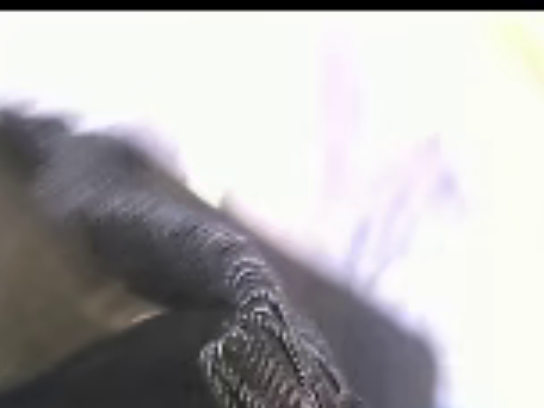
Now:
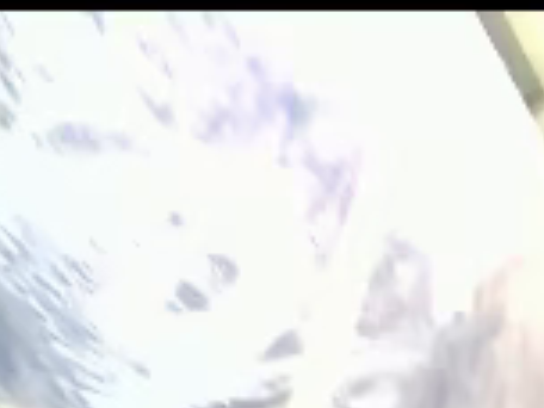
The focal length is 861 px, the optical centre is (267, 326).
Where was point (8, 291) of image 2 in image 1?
out of view
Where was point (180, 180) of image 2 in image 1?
out of view
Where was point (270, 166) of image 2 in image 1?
out of view
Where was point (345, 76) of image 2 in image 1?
out of view
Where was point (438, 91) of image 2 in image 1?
out of view
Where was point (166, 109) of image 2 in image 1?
out of view
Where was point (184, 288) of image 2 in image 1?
out of view
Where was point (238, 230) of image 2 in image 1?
out of view
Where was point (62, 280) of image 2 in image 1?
out of view
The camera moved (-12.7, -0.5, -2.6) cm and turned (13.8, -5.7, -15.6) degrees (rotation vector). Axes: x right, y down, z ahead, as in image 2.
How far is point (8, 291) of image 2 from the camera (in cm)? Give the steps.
In image 1: out of view, so can't triangulate
Estimated depth ≈ 32.8 cm
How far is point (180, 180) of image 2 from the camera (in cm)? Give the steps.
In image 1: out of view, so can't triangulate
Estimated depth ≈ 41.0 cm
